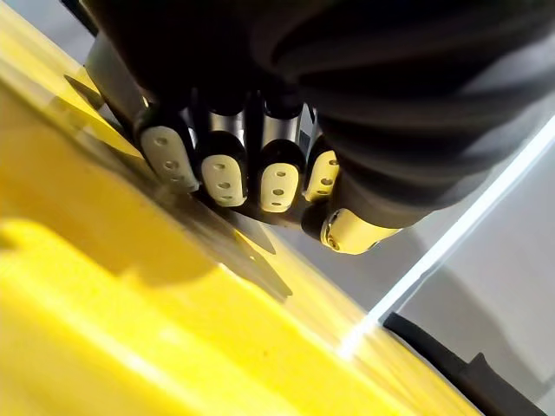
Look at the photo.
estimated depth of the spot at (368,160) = 0.064m
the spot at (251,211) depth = 0.137m
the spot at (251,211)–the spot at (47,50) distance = 0.171m
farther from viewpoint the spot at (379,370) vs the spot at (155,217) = the spot at (379,370)
